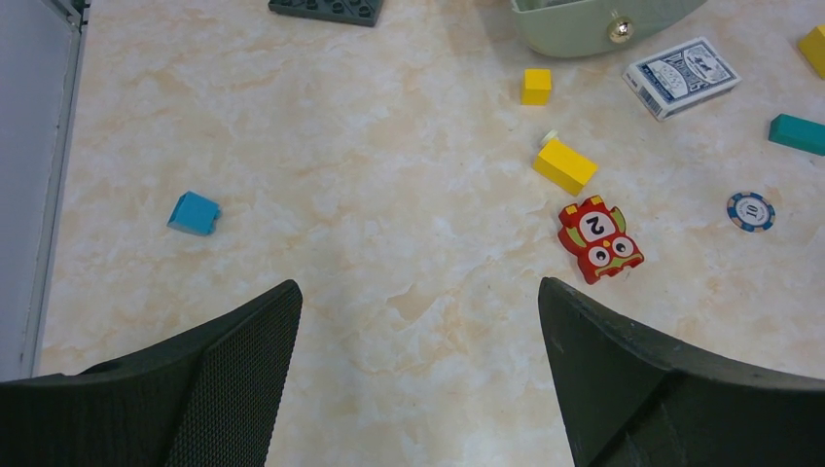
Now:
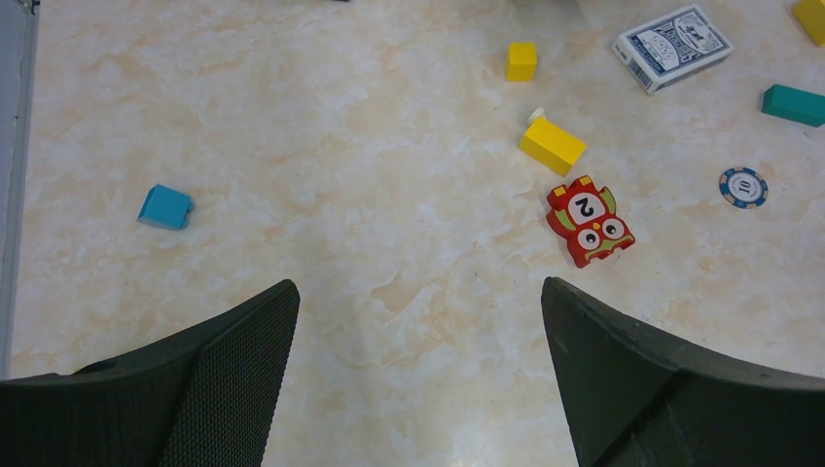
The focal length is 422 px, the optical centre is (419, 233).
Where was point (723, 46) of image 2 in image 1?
[730, 76]
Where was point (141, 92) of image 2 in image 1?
[176, 106]
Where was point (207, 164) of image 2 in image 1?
[235, 175]
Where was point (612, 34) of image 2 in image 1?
[623, 63]
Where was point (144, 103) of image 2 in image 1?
[178, 116]
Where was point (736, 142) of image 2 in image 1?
[744, 168]
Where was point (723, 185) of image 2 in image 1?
[731, 208]
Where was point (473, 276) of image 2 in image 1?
[485, 289]
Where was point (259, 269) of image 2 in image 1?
[280, 276]
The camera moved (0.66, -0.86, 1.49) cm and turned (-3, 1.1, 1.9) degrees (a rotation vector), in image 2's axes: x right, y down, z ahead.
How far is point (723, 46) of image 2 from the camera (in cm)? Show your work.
In image 1: (730, 76)
Lens distortion: small
With the camera's turn undone = (730, 76) rotated by (3, -1.1, -1.9) degrees = (718, 42)
Parallax in x = 718 − 723 = -5 px, too small to triangulate
Estimated depth ≈ 39.7 cm
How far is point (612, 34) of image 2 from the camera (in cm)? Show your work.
In image 1: (623, 63)
Lens distortion: small
With the camera's turn undone = (623, 63) rotated by (3, -1.1, -1.9) degrees = (612, 32)
Parallax in y = 32 − 34 = -2 px, too small to triangulate
Estimated depth ≈ 42.9 cm
